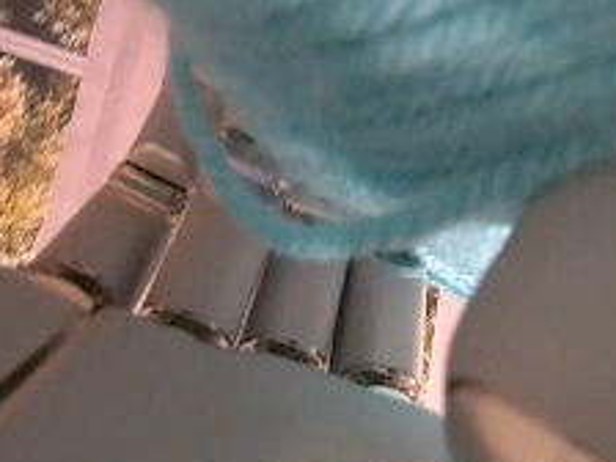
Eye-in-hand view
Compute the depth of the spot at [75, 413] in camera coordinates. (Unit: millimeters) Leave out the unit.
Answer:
68
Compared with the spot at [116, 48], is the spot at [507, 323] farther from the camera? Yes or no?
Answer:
No
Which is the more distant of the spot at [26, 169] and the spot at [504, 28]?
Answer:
spot at [26, 169]
